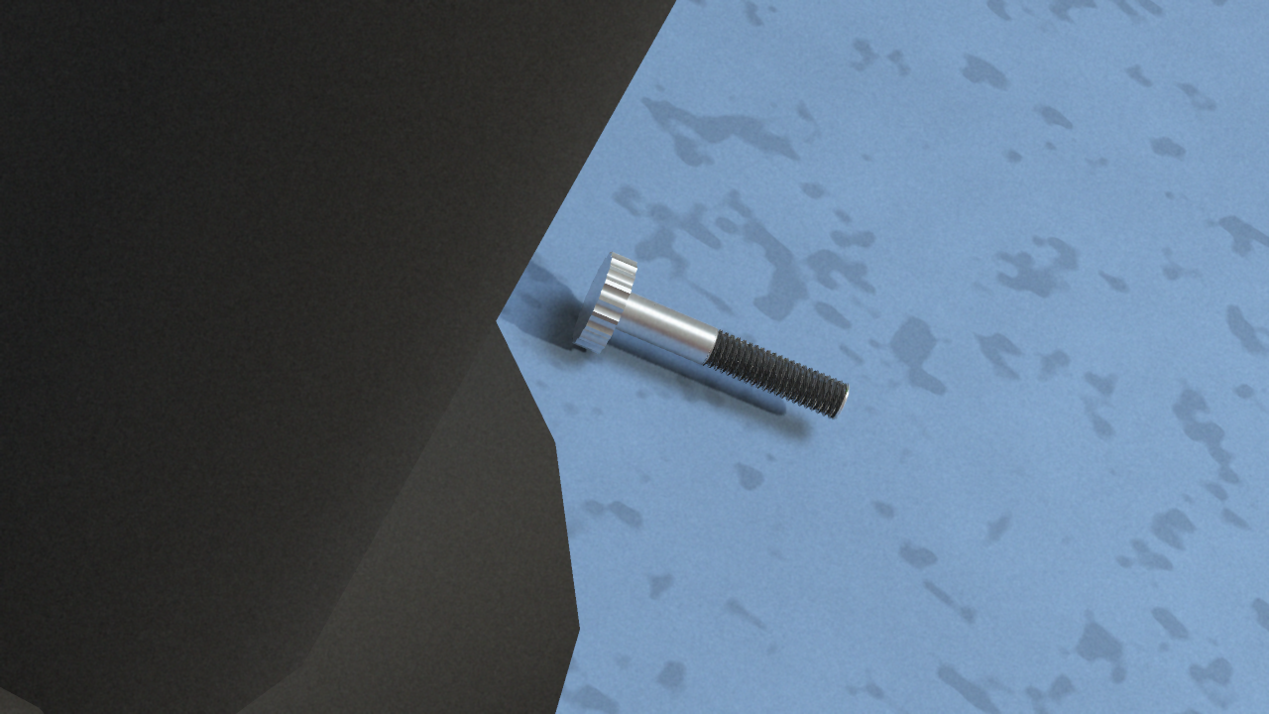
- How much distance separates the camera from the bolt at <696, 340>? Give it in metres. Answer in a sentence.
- It's roughly 0.527 meters from the lens.
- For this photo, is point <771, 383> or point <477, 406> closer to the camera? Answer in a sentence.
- Point <477, 406> is in front.
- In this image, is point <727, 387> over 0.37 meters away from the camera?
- Yep.
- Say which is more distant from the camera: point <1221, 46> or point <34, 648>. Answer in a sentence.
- My answer is point <1221, 46>.
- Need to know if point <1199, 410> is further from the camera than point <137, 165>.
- Yep.
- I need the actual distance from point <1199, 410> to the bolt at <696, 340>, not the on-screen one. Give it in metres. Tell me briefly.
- ~0.096 meters
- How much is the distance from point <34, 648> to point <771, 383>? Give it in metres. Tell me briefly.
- About 0.270 meters, straight-line.
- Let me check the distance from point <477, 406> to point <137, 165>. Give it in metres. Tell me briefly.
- Around 0.079 meters.
